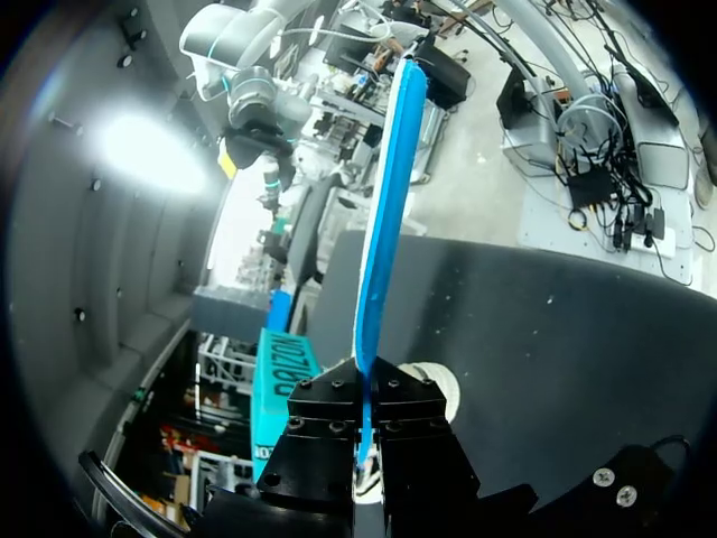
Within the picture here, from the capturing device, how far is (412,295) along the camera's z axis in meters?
0.330

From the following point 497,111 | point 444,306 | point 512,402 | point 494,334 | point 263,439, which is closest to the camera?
point 512,402

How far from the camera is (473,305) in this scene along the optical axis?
229 millimetres

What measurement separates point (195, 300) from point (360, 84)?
2483mm

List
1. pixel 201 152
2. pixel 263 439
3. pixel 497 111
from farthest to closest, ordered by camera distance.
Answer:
pixel 201 152, pixel 497 111, pixel 263 439

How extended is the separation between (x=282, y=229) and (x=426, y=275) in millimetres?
4858

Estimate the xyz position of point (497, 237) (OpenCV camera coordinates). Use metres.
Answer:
(0.649, -0.190, 1.023)

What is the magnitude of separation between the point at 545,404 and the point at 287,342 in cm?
67.7

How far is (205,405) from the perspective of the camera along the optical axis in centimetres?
310.4

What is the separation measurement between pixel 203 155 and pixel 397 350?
5121 millimetres

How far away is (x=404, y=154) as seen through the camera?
0.067m

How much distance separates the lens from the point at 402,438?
65 millimetres

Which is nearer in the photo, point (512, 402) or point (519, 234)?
point (512, 402)

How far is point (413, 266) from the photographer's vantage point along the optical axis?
1.141ft

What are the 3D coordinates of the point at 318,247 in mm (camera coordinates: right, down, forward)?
(-276, -169, 1377)

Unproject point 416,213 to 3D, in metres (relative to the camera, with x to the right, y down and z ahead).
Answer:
(0.393, -0.482, 1.765)

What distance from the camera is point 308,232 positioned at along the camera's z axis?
58.97 inches

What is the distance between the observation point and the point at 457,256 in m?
0.270

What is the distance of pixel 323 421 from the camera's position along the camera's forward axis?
7.1 centimetres

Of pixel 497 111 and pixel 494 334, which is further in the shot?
pixel 497 111

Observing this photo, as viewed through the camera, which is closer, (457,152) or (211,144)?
(457,152)

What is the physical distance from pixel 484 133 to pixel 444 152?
41.3cm

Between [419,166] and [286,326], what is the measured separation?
5.151ft
